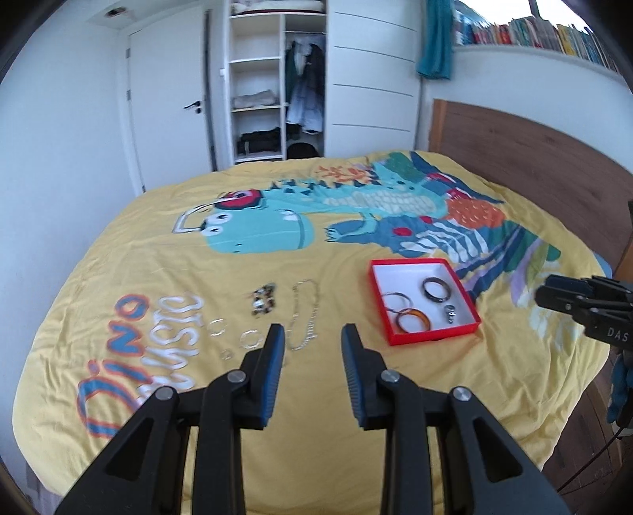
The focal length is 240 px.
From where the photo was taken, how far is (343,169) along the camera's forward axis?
3.824 feet

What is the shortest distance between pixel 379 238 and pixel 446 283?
0.232 metres

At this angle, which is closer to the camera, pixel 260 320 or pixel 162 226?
pixel 260 320

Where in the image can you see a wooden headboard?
(514, 158)

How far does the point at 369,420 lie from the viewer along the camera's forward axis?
6.6 centimetres

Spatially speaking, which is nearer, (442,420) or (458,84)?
(442,420)

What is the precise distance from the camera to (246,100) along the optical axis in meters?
1.411

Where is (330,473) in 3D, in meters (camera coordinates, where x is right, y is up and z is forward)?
(0.024, -0.276, 0.236)

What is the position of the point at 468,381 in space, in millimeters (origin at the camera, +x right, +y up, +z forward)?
(275, -202, 330)

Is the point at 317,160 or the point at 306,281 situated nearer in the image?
the point at 306,281

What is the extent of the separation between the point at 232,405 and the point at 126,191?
2579 millimetres

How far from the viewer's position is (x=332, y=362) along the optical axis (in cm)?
38.7

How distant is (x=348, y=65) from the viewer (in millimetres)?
1210

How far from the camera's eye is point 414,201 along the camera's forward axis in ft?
2.910

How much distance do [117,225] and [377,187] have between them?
1175mm

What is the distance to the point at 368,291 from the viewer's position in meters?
0.514

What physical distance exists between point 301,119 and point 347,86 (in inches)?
16.14

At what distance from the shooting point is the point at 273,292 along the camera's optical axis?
510 mm

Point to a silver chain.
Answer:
(302, 317)
